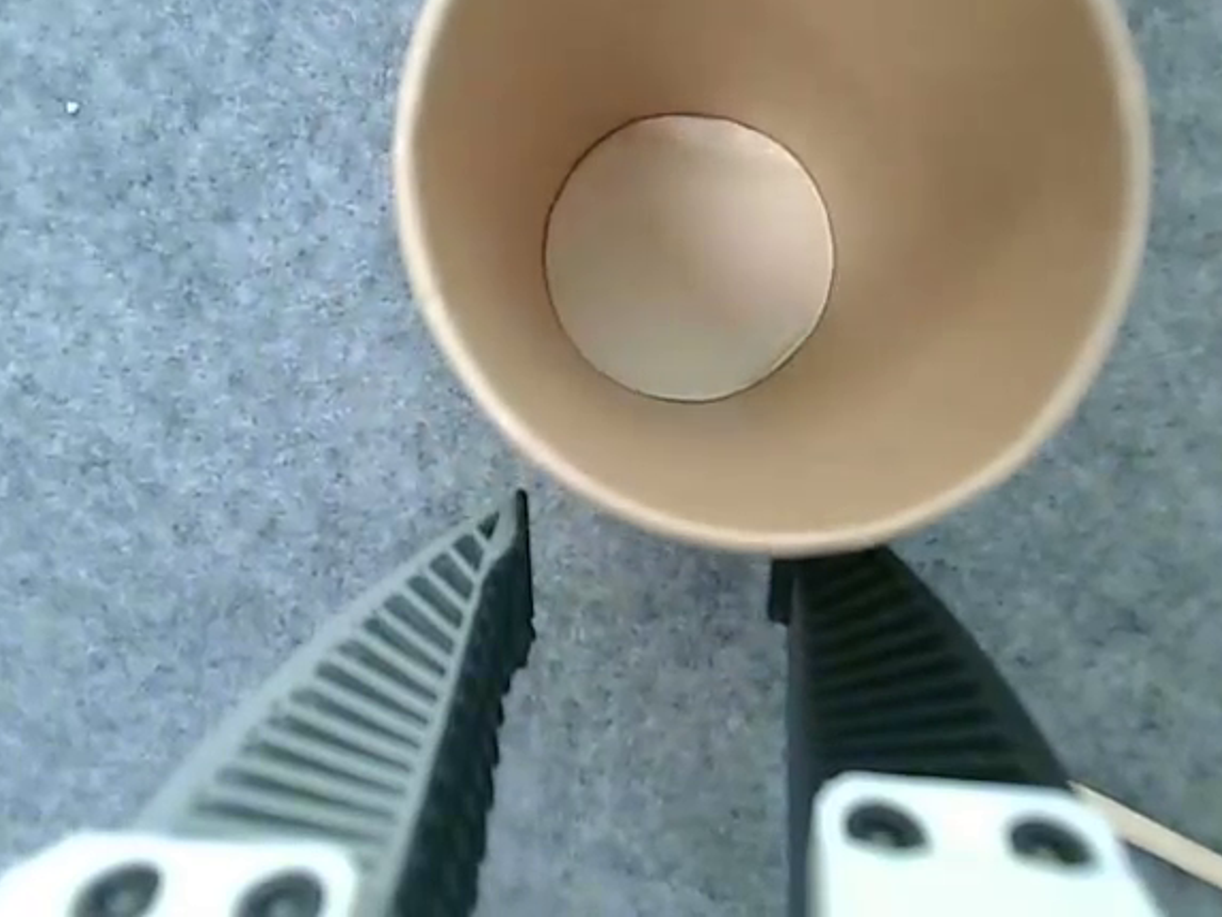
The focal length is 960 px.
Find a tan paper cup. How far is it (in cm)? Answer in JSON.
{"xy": [770, 175], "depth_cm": 17.5}
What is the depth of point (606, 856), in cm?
18.2
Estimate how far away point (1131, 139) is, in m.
0.093
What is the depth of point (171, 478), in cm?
17.8
